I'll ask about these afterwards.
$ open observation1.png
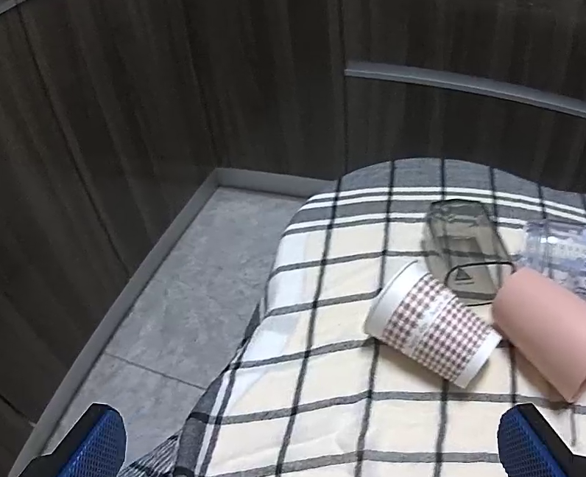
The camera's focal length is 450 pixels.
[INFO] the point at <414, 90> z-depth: 92 cm
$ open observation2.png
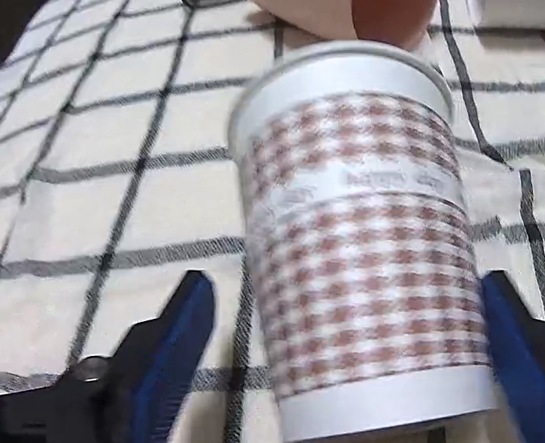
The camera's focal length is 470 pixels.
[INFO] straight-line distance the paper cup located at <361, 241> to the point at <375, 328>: 2 cm
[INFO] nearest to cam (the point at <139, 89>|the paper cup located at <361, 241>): the paper cup located at <361, 241>
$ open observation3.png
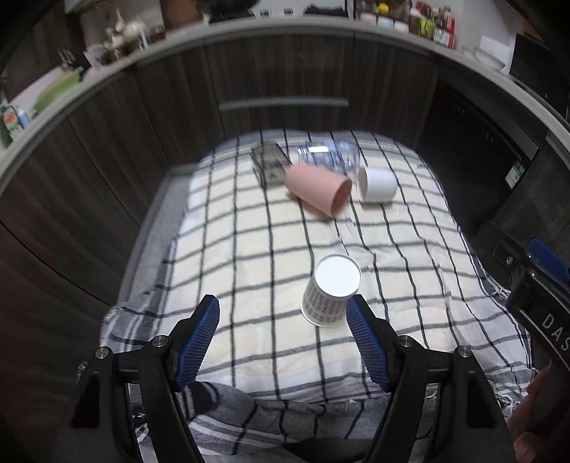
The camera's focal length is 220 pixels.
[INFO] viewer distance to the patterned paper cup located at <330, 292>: 21 cm
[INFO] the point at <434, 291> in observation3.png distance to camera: 29 cm
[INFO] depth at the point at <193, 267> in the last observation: 33 cm
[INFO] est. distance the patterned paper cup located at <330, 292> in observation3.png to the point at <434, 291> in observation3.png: 22 cm
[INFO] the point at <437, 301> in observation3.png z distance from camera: 28 cm
